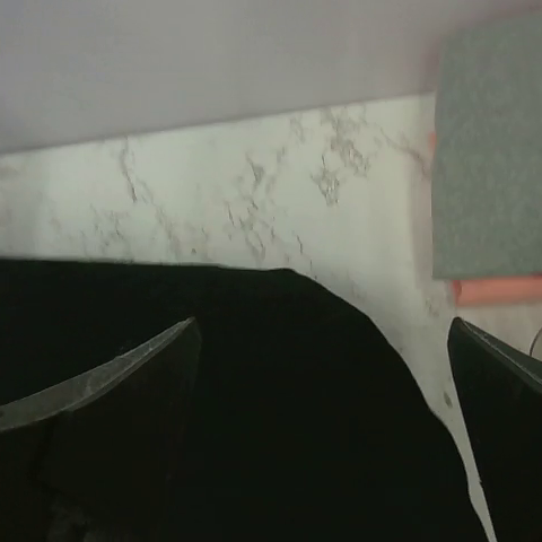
- The black cloth at (314, 440) closer than 410 mm to the fingertips?
- yes
